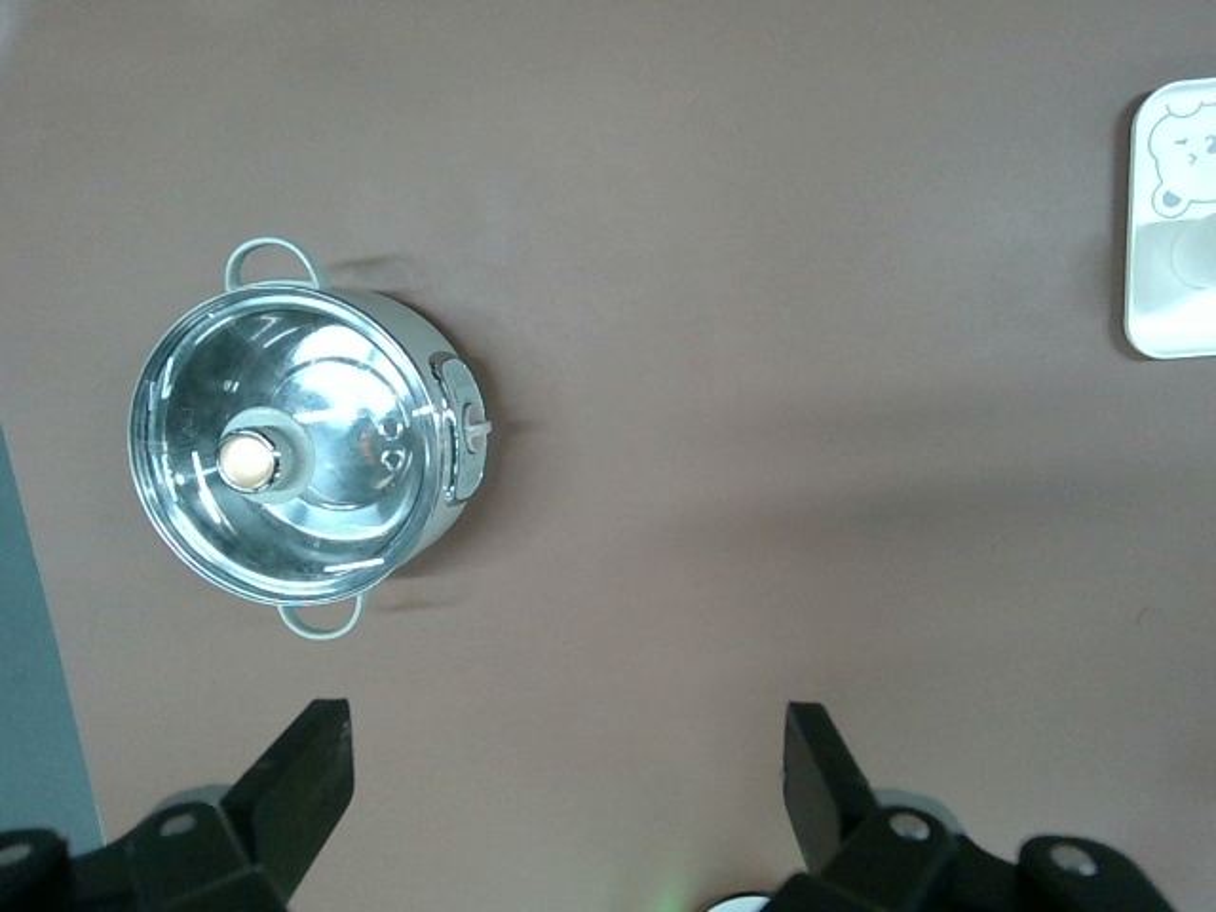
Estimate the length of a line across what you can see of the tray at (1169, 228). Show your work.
Physical size: about 22.2 cm
Edge pixels: (1169, 84), (1169, 360)
Size in the image = 360 - 84 = 276 px
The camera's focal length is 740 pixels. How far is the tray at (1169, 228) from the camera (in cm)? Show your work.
Distance from the camera = focal length * physical size / size in the image = 740 * 22.2 / 276 = 59.5 cm
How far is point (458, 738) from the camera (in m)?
0.723
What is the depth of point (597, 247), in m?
0.644
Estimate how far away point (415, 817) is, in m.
0.739
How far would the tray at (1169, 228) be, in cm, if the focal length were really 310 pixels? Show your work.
Distance from the camera = focal length * physical size / size in the image = 310 * 22.2 / 276 = 24.9 cm
